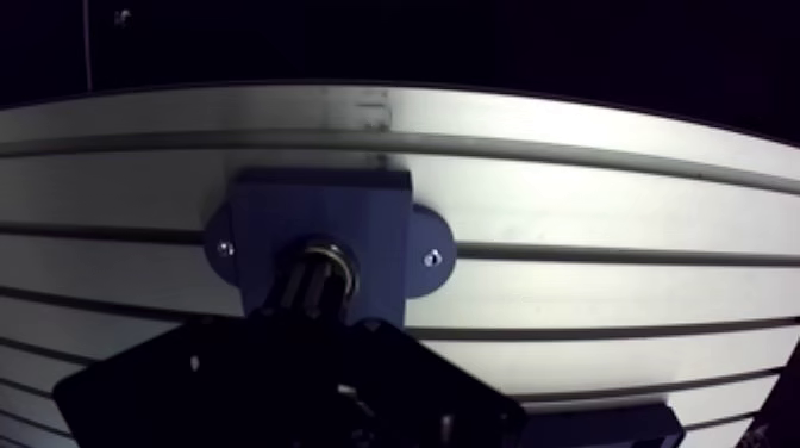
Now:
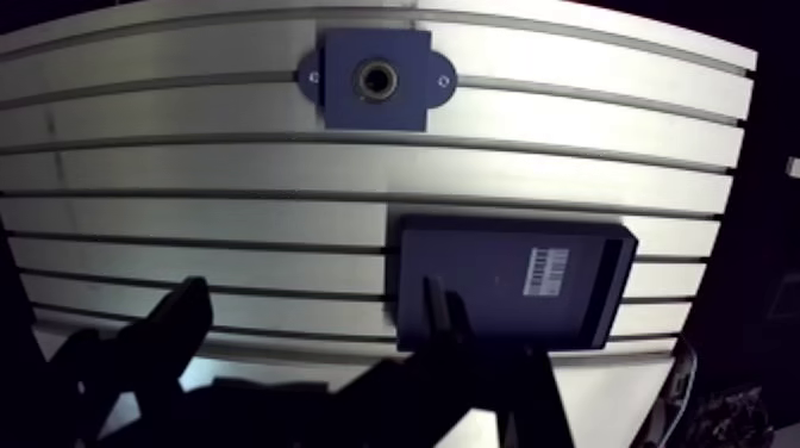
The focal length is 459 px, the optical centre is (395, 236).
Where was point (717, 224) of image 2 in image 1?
[775, 378]
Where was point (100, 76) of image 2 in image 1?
out of view
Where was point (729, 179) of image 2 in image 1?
[798, 329]
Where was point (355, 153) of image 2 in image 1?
hidden
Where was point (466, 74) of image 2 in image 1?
[470, 240]
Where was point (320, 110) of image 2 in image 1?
[244, 288]
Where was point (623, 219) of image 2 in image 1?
[667, 397]
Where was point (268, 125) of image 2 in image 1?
[176, 301]
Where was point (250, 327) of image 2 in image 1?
out of view
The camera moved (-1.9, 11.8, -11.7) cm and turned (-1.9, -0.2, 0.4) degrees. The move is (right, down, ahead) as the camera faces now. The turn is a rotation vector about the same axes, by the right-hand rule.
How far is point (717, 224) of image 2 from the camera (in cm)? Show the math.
Match in image 1: (775, 378)
Lens distortion: too large to triangulate
Depth by eye ≈ 38.5 cm
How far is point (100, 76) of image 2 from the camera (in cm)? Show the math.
Match in image 1: out of view, so can't triangulate
Depth by eye ≈ 32.4 cm
